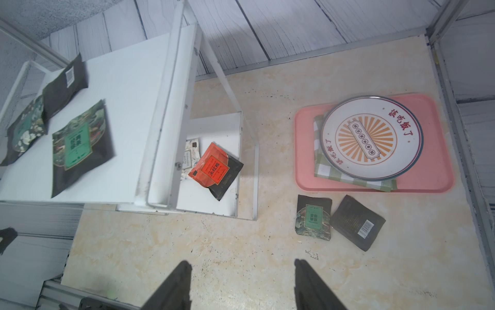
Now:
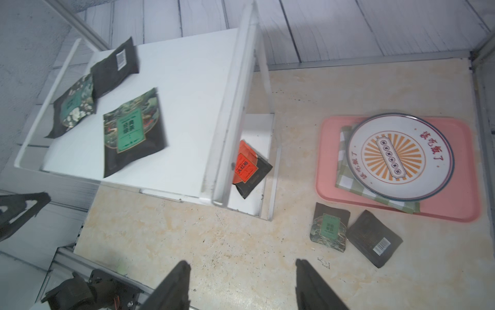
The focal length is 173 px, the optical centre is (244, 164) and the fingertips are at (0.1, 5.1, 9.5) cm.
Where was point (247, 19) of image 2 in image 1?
[178, 18]
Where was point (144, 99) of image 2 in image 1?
[92, 112]
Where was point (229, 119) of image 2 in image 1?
[163, 118]
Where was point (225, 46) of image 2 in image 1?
[163, 48]
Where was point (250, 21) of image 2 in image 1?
[184, 18]
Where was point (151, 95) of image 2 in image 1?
[98, 107]
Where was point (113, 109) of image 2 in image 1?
[62, 126]
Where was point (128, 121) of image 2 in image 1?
[75, 136]
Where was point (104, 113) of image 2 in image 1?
[54, 132]
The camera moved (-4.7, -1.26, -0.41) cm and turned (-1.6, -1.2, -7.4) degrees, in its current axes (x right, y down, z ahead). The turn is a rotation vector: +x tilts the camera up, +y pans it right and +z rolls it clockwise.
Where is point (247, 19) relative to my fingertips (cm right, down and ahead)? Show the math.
Match in image 1: (178, 18)
Lens distortion: small
With the camera's turn undone = (178, 18) rotated by (1.6, 1.2, 7.4) degrees = (200, 3)
Shift in x = 200 - 247 = -47 px
Pixels from centre = 200 - 244 = -44 px
Depth = (focal length · move right - pixels from centre · move ahead) / shift = (173 · (-4.7) - (-44) · (-0.41)) / (-47) = (-813.1 - 18.04) / (-47) = -831.14 / (-47) = 17.7 cm
Right of the camera ≈ 0.3 cm
Down from the camera ≈ -13.8 cm
Offset = (right, down, depth) - fingertips = (0.3, -13.8, 17.7) - (0.1, 5.1, 9.5) = (0.2, -18.9, 8.2) cm
Is that point where the fingertips would close? no
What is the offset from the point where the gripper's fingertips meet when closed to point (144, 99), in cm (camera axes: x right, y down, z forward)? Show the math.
Match in image 1: (92, 112)
Lens distortion: small
With the camera's turn undone = (92, 112) rotated by (1.6, 1.2, 7.4) degrees = (105, 89)
Shift in x = 105 - 144 = -39 px
Pixels from centre = 105 - 244 = -139 px
Depth = (focal length · move right - pixels from centre · move ahead) / shift = (173 · (-4.7) - (-139) · (-0.41)) / (-39) = (-813.1 - 56.99) / (-39) = -870.09 / (-39) = 22.3 cm
Right of the camera ≈ -12.8 cm
Down from the camera ≈ -7.9 cm
Offset = (right, down, depth) - fingertips = (-12.8, -7.9, 22.3) - (0.1, 5.1, 9.5) = (-12.9, -13.0, 12.8) cm
Is that point where the fingertips would close? no
